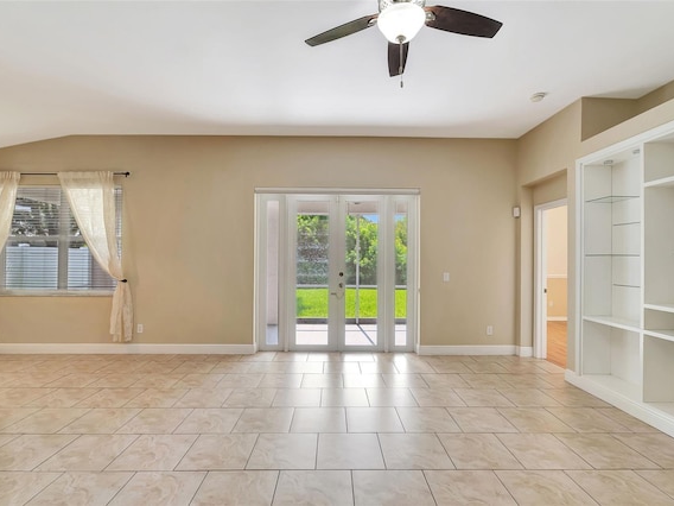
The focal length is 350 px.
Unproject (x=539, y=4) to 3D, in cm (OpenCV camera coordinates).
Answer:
(136, -167, 235)

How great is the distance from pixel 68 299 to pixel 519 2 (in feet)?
20.2

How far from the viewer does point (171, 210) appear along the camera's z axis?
5003 millimetres

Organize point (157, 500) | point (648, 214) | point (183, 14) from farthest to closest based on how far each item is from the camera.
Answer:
point (648, 214), point (183, 14), point (157, 500)

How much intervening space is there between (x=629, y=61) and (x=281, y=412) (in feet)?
14.2

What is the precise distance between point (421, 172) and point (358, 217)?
3.68ft

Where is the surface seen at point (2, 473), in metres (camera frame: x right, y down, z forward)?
(-2.18, 1.43, 2.26)

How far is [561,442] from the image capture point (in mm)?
2664

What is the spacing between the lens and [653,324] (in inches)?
120

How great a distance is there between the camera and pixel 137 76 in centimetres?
331

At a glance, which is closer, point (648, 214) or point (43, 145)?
point (648, 214)

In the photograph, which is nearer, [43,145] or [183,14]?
[183,14]

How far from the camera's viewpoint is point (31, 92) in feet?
11.7

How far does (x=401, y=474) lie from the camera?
2255mm

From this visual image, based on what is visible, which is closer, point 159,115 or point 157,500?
point 157,500

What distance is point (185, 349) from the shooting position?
16.3ft

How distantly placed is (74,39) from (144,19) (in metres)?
0.71

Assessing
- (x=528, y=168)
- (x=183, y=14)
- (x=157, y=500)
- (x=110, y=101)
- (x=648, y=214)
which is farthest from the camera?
(x=528, y=168)

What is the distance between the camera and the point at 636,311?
3.45m

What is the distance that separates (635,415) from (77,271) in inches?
266

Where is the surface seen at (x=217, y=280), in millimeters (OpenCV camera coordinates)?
(-1723, 404, 5013)

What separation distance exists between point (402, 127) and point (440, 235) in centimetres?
161

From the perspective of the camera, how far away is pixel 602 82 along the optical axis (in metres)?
3.40
